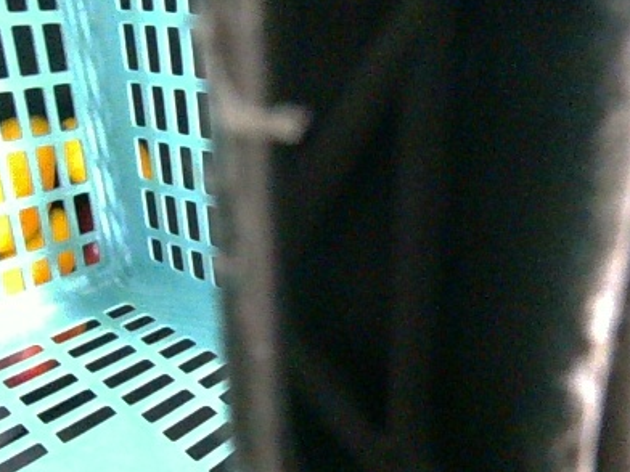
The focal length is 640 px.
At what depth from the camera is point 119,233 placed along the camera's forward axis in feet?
1.170

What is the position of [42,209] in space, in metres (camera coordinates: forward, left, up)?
(0.328, 0.132, 0.013)

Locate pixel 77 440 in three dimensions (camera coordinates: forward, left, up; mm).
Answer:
(261, 93, -81)

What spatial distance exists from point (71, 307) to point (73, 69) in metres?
0.120

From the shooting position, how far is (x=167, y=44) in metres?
0.305

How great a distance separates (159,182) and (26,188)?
61 mm

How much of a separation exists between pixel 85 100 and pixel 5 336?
0.398ft

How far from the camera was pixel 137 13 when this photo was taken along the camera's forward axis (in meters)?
0.305

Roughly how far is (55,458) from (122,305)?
0.356ft

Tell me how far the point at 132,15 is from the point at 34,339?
16.3 centimetres

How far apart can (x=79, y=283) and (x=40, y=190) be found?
54 mm

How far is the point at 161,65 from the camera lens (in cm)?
31.1

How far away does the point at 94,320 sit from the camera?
0.334 m

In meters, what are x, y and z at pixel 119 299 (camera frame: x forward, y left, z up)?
(0.355, 0.104, -0.034)

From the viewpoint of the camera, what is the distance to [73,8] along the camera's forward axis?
1.030ft

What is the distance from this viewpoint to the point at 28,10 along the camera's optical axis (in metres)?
0.303

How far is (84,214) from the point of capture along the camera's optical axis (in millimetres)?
348

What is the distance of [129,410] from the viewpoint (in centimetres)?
27.6
